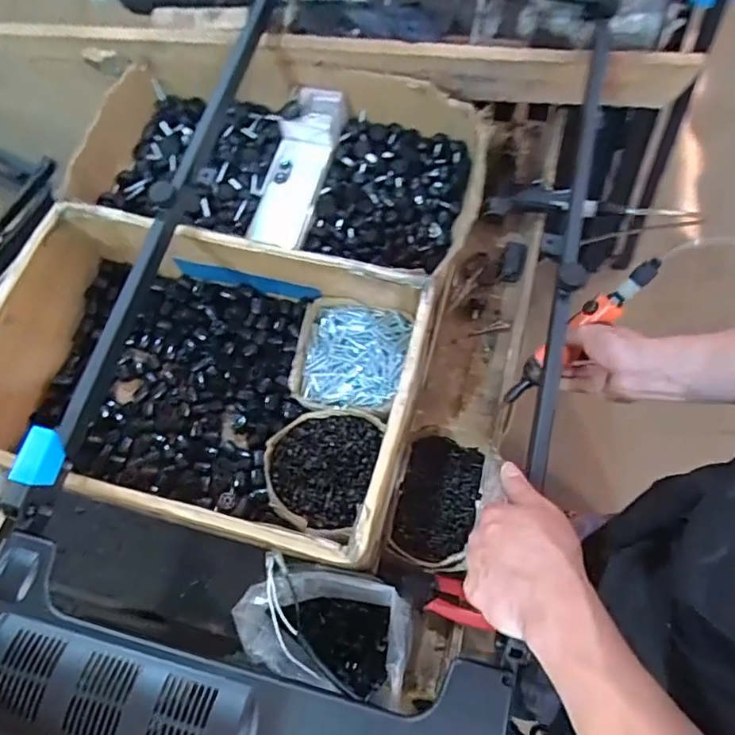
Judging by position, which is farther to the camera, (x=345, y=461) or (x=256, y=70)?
(x=256, y=70)

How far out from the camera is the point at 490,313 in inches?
35.61

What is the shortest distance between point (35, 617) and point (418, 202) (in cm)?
72.6

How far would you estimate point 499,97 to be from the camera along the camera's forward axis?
0.941m

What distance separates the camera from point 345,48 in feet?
2.813

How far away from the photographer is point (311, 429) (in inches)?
28.82

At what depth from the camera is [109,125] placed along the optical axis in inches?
36.82

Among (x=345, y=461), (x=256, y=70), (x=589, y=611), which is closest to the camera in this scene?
(x=589, y=611)

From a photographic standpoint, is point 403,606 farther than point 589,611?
Yes

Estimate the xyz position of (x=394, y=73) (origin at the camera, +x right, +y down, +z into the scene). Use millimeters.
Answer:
(41, -452, 879)

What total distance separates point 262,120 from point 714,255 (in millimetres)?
715

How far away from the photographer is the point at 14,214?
1.525 metres

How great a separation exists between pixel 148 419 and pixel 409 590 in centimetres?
42.6

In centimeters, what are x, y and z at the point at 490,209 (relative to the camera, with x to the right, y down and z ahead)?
(20.7, -26.5, 96.2)

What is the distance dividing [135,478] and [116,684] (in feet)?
1.001

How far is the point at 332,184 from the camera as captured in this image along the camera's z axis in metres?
0.904

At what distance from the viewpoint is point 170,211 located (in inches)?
27.04

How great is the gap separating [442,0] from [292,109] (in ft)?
0.908

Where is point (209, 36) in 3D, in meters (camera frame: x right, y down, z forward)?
(-0.262, -0.551, 0.954)

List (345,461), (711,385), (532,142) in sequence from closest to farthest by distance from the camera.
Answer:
(711,385)
(345,461)
(532,142)

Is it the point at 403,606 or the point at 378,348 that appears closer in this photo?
the point at 403,606

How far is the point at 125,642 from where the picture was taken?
0.503 meters

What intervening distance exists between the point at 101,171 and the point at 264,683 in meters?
0.848
